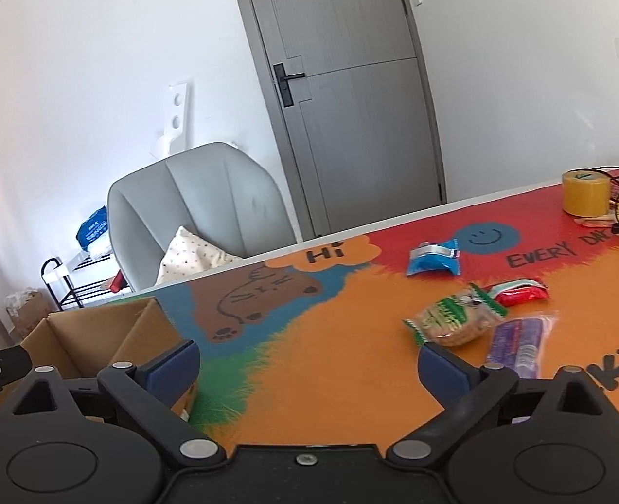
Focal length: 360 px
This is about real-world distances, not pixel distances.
straight-line distance pixel (426, 126) to pixel (229, 84)	1.1 meters
spatial distance pixel (257, 127) to pixel (308, 29)	0.6 meters
Euclidean pixel (10, 145)–pixel (111, 227)	1.8 meters
depth of pixel (426, 126)	1.9 meters
viewer distance to pixel (257, 127)	1.8 meters
lens-to-pixel (229, 84) distance	1.7 meters
closer one (pixel (165, 114), pixel (111, 227))	Pixel (111, 227)
